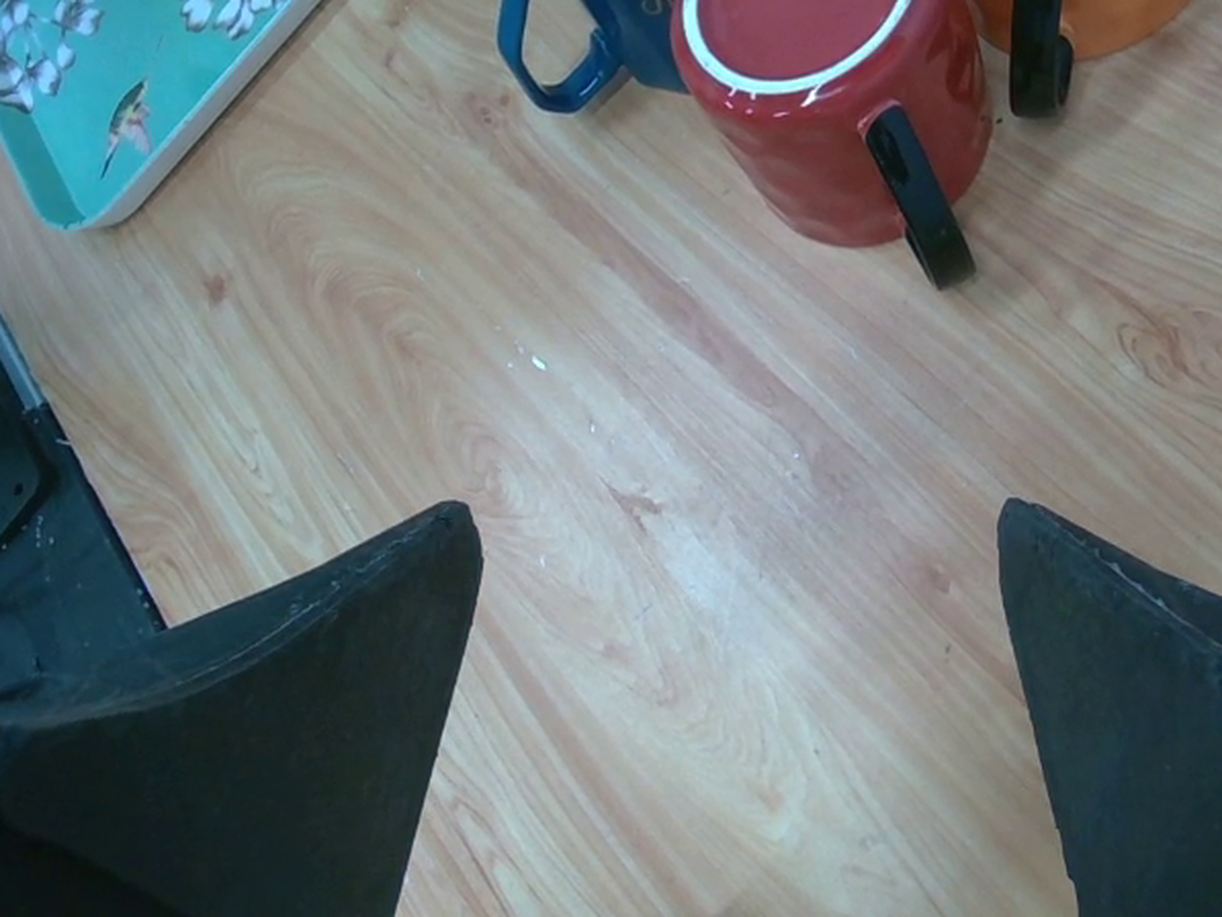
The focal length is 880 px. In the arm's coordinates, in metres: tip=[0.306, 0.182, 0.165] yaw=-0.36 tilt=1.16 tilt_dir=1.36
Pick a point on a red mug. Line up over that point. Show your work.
Red mug: pixel (823, 37)
Where the gripper would land: (876, 585)
Offset right in the picture ≈ 0.009 m, ignoring height (the point only appears left of the landing spot because of the viewpoint)
Offset up in the picture ≈ 0.140 m
Picture right, in the arm's axes = (cos(yaw), sin(yaw)) = (cos(-0.36), sin(-0.36)) = (0.936, -0.352)
Picture up, in the arm's axes = (-sin(yaw), cos(yaw)) = (0.352, 0.936)
Move = offset right · picture right + offset up · picture up = 0.009 · (0.936, -0.352) + 0.140 · (0.352, 0.936) = (0.058, 0.128) m
Target = tip + move = (0.306, 0.182) + (0.058, 0.128) = (0.364, 0.310) m
Distance to move = √(0.058² + 0.128²) = 0.141 m
Lined up to begin with (within 0.02 m)? 0.141 ≥ 0.02, so no
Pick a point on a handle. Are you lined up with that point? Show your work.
Handle: pixel (891, 138)
Where the gripper would land: (876, 585)
Offset right in the picture ≈ 0.024 m
Offset up in the picture ≈ 0.115 m
Picture right, in the arm's axes = (cos(yaw), sin(yaw)) = (cos(-0.36), sin(-0.36)) = (0.936, -0.352)
Picture up, in the arm's axes = (-sin(yaw), cos(yaw)) = (0.352, 0.936)
Move = offset right · picture right + offset up · picture up = 0.024 · (0.936, -0.352) + 0.115 · (0.352, 0.936) = (0.063, 0.099) m
Target = tip + move = (0.306, 0.182) + (0.063, 0.099) = (0.369, 0.281) m
Distance to move = √(0.063² + 0.099²) = 0.117 m
Lined up (within 0.02 m)? 0.117 ≥ 0.02, so no
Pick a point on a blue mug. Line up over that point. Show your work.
Blue mug: pixel (637, 7)
Where the gripper would land: (876, 585)
Offset right in the picture ≈ -0.064 m
Offset up in the picture ≈ 0.195 m
Picture right, in the arm's axes = (cos(yaw), sin(yaw)) = (cos(-0.36), sin(-0.36)) = (0.936, -0.352)
Picture up, in the arm's axes = (-sin(yaw), cos(yaw)) = (0.352, 0.936)
Move = offset right · picture right + offset up · picture up = -0.064 · (0.936, -0.352) + 0.195 · (0.352, 0.936) = (0.009, 0.205) m
Target = tip + move = (0.306, 0.182) + (0.009, 0.205) = (0.315, 0.387) m
Distance to move = √(0.009² + 0.205²) = 0.205 m
Lined up to begin with (within 0.02 m)? 0.205 ≥ 0.02, so no
